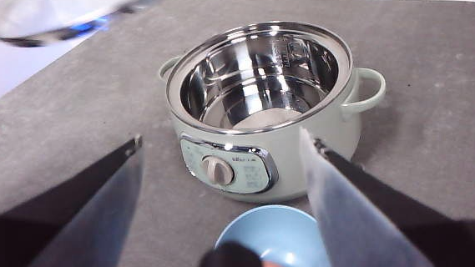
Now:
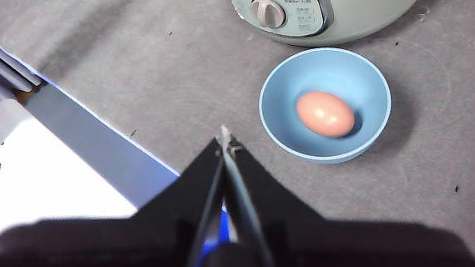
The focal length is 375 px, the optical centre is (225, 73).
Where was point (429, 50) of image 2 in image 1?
hidden
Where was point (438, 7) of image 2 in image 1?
[372, 164]
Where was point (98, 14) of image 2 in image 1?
[49, 172]
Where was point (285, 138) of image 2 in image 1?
out of view
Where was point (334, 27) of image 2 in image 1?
[279, 184]
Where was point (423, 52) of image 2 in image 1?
hidden
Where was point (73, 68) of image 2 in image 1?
hidden
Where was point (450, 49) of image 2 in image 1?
hidden
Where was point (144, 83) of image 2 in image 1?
hidden
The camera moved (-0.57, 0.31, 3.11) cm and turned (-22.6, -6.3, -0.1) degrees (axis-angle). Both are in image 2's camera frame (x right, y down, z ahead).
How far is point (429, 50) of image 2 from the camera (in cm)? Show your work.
In image 1: hidden, so can't triangulate
Estimated depth ≈ 41.3 cm
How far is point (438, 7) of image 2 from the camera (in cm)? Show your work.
In image 1: (372, 164)
Lens distortion: small
With the camera's turn undone = (372, 164) rotated by (22.6, 6.3, 0.1) degrees = (419, 15)
Parallax in x = 419 - 438 = -19 px
Pixels from centre = 419 - 225 = 194 px
Depth = (focal length × move right - pixels from centre × move ahead) / parallax = (375 × (-0.57) - 194 × 3.11) / (-19) = (-213.75 - 603.34) / (-19) = -817.09 / (-19) = 43.0 cm
